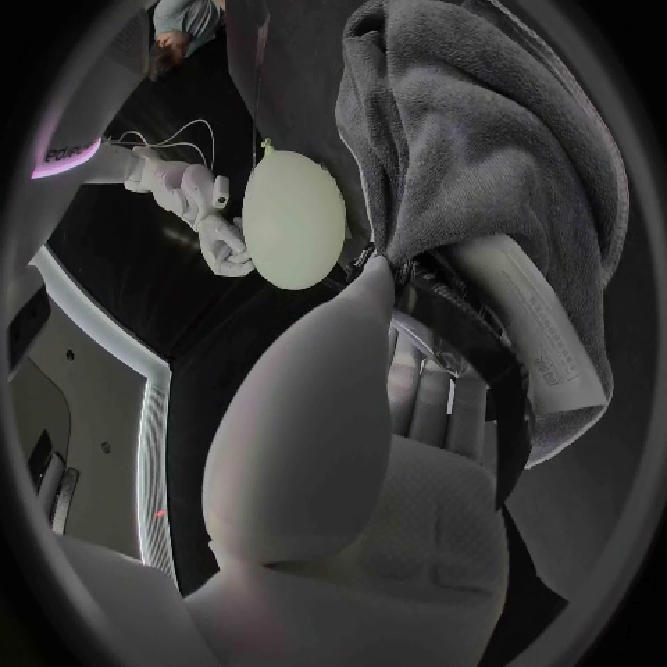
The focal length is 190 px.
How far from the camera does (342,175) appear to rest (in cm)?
22.3

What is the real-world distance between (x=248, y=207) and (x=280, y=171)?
0.194ft

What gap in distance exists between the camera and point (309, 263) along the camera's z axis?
9.68 inches

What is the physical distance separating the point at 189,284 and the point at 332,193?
4.618 feet

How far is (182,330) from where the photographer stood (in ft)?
4.22

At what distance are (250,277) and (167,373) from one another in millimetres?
1081

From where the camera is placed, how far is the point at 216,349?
113.9 cm

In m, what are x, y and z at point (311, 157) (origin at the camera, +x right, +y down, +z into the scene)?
(-0.040, -0.241, 0.267)

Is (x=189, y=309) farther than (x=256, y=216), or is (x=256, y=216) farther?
(x=189, y=309)

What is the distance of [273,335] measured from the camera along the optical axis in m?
0.96

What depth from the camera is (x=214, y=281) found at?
4.009 ft

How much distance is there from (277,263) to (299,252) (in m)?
0.03

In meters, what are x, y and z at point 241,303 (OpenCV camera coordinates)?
(-0.657, -0.171, 1.212)

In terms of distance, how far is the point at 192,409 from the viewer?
40.23 inches

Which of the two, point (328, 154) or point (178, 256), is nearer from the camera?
point (328, 154)

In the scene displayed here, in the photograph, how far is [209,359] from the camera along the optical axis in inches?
44.76

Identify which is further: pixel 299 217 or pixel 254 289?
pixel 254 289
